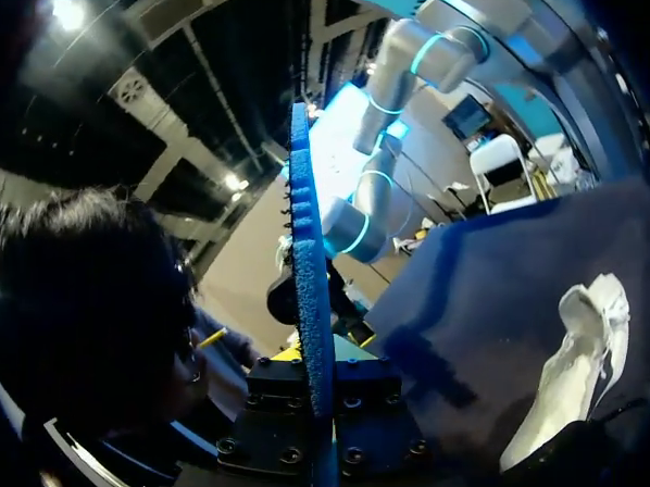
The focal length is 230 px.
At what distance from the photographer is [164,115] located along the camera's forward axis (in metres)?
2.613

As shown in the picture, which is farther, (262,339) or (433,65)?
(262,339)

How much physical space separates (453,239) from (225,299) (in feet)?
8.058

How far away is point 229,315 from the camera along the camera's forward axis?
2466 millimetres

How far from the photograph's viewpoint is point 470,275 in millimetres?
532

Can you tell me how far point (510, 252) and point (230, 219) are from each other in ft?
19.683

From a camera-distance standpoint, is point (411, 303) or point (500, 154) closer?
point (411, 303)

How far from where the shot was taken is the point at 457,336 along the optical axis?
16.45 inches

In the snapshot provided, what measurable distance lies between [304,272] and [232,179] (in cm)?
579.5

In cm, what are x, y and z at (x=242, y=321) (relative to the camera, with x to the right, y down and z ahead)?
(-96.0, 90.2, 245.8)

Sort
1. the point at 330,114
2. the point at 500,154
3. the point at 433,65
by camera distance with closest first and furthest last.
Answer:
1. the point at 433,65
2. the point at 500,154
3. the point at 330,114

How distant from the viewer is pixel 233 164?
484.2 cm

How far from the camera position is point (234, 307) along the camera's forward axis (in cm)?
245.5

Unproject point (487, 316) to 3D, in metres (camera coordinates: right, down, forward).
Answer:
(0.340, 0.152, 0.376)

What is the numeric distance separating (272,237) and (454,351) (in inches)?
85.66

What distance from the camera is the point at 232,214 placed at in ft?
18.460

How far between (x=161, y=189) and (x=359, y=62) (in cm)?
535.5

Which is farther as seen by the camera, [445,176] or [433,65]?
[445,176]

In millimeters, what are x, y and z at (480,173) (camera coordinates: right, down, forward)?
(1002, -458, 1186)

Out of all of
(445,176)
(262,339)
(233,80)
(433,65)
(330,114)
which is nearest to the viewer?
(433,65)

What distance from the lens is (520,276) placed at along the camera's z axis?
0.355 m

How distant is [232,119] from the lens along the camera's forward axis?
381.6cm

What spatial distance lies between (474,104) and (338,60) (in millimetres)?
3978
